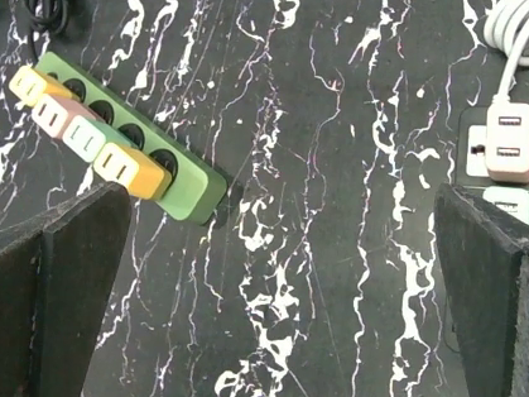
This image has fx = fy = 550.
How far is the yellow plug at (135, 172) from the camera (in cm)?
42.0
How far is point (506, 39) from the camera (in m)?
0.374
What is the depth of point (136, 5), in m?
0.554
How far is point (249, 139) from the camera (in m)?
0.464
